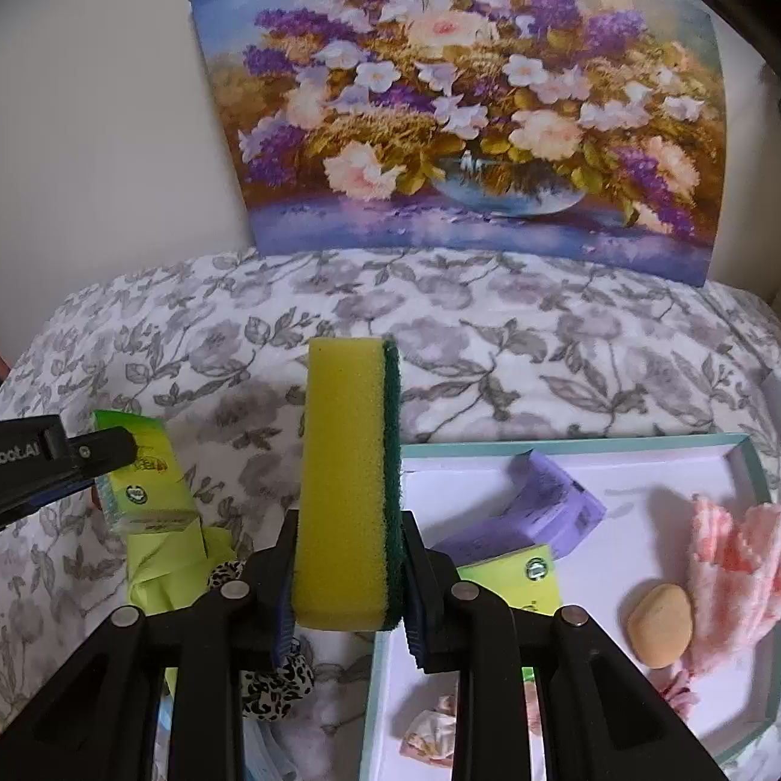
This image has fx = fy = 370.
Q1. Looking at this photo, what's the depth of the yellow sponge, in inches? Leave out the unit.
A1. 3.5

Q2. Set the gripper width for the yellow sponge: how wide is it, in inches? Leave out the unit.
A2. 1.0

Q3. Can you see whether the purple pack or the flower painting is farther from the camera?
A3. flower painting

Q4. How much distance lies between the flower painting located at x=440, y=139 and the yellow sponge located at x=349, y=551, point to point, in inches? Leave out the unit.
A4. 15.4

